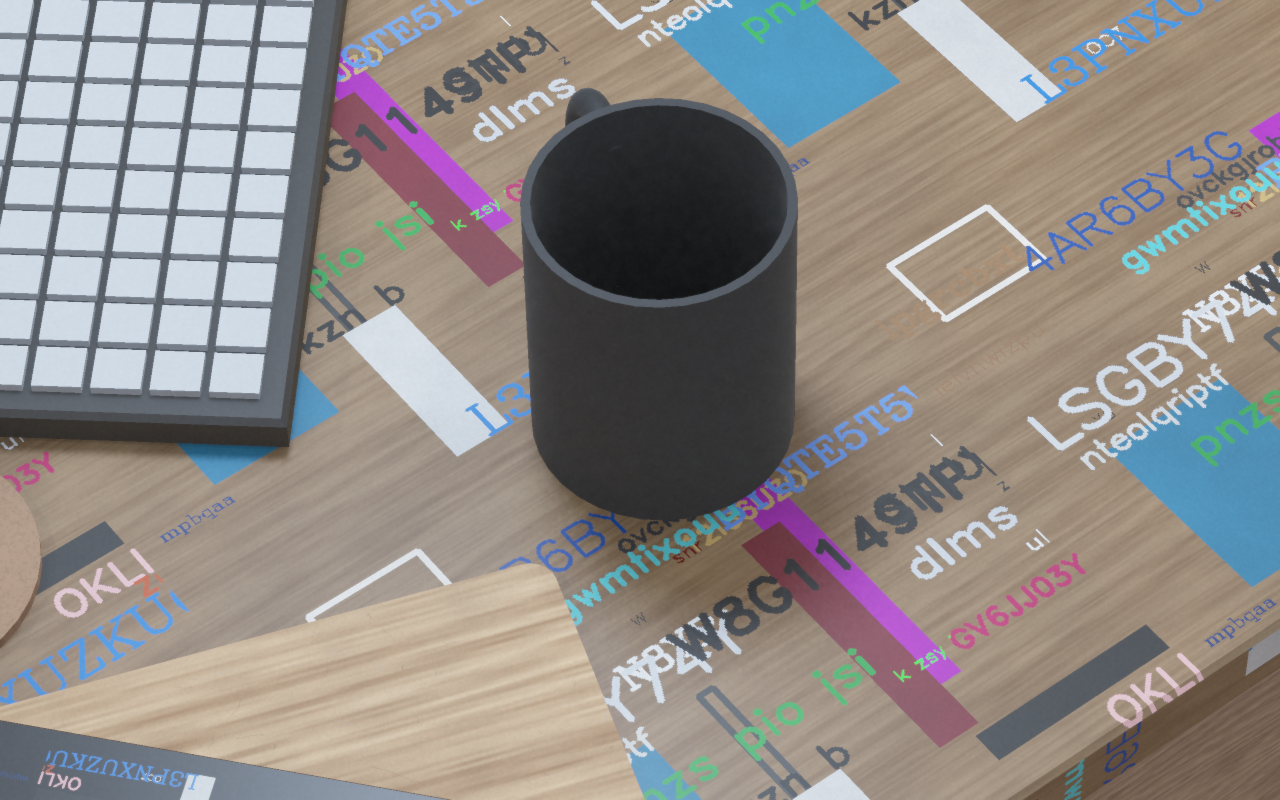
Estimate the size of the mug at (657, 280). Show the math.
True size ≈ 13.3 cm
Opposite edges: (654, 519), (660, 98)
Apparent size = √((660 − 654)² + (519 − 98)²) = 421 px
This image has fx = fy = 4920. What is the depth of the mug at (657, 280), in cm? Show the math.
Depth = focal length × true size ÷ apparent size = 4920 × 13.3 ÷ 421 = 155.4 cm
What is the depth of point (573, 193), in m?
1.53
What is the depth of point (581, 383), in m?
1.51
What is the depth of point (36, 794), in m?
1.44
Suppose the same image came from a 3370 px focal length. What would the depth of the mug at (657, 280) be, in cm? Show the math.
Depth = focal length × true size ÷ apparent size = 3370 × 13.3 ÷ 421 = 106.5 cm
